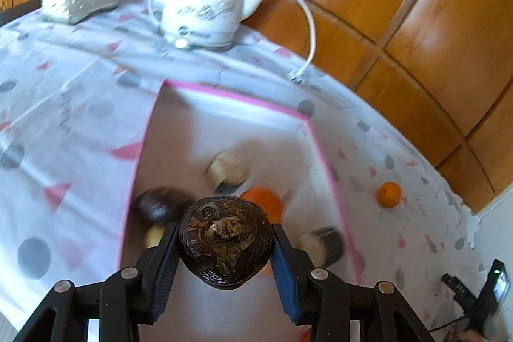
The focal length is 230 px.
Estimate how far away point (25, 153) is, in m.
0.157
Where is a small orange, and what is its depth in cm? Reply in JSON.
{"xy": [390, 193], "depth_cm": 27.9}
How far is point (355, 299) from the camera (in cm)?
6.3
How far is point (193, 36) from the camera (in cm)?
35.5
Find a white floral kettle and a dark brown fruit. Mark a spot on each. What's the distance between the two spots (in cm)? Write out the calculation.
White floral kettle: pixel (207, 0), depth: about 30.7 cm
Dark brown fruit: pixel (226, 239), depth: about 9.7 cm
Gap in the image plane: about 30.4 cm
Depth gap = 30.7 - 9.7 = 21.0 cm
Total distance = sqrt(gap in the image plane^2 + depth gap^2) = sqrt(30.4^2 + 21.0^2) = 36.9 cm
